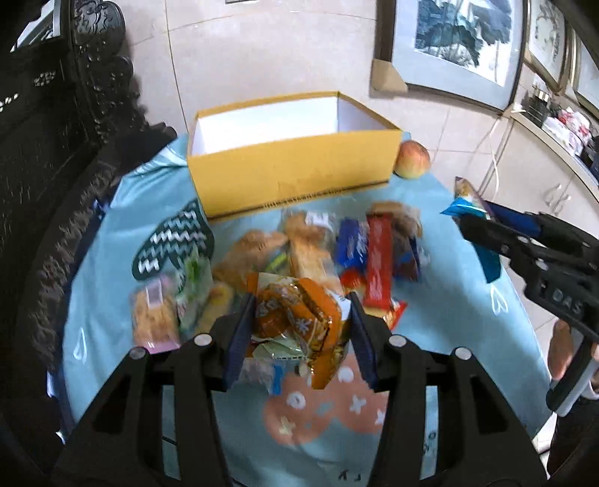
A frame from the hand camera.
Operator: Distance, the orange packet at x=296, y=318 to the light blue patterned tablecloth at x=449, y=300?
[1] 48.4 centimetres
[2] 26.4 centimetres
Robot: [2] 26.4 centimetres
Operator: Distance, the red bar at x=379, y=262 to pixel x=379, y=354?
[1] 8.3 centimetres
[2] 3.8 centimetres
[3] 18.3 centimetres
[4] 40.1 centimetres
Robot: [3] 18.3 centimetres
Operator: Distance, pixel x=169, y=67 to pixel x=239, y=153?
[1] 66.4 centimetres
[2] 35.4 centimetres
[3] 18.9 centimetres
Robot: [2] 35.4 centimetres
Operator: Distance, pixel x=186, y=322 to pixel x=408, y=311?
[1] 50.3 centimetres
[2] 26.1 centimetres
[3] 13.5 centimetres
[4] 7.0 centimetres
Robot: [2] 26.1 centimetres
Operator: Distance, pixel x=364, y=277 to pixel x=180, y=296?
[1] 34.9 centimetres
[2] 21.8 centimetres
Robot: [2] 21.8 centimetres
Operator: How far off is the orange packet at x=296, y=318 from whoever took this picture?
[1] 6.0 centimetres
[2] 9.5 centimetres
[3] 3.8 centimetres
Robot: [2] 9.5 centimetres
